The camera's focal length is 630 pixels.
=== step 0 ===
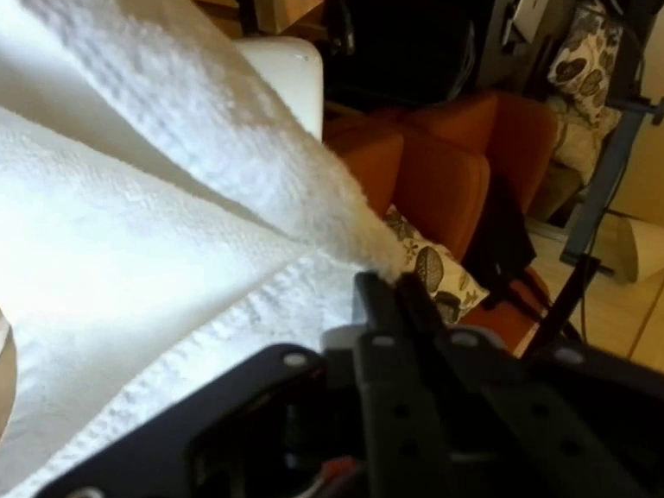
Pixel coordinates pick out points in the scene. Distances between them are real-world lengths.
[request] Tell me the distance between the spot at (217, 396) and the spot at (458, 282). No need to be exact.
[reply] 1.90 m
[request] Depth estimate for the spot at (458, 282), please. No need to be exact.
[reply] 1.96 m
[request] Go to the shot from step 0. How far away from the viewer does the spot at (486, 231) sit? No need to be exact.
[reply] 2.36 m
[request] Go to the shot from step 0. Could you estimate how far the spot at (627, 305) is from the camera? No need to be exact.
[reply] 3.40 m
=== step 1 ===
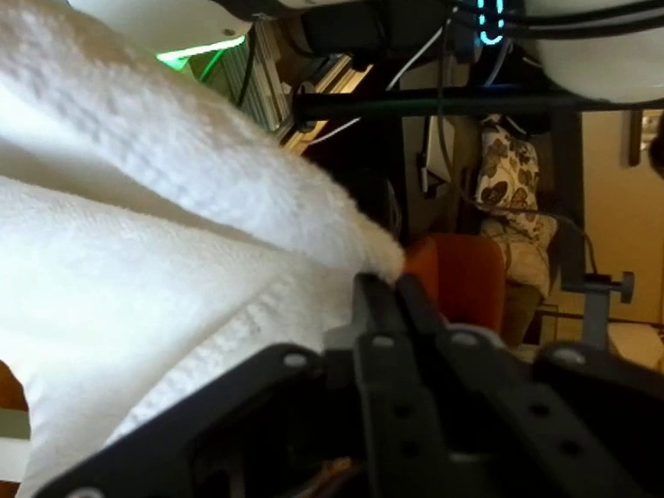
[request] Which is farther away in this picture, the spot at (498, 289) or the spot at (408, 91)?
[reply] The spot at (498, 289)
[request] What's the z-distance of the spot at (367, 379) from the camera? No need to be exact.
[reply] 0.11 m
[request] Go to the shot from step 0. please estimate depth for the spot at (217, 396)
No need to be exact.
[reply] 0.11 m
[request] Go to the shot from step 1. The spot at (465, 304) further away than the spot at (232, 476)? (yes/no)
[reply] Yes
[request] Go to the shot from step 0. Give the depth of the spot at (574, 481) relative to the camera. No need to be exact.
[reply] 0.08 m
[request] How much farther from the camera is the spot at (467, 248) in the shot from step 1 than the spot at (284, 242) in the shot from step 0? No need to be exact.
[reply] 2.46 m
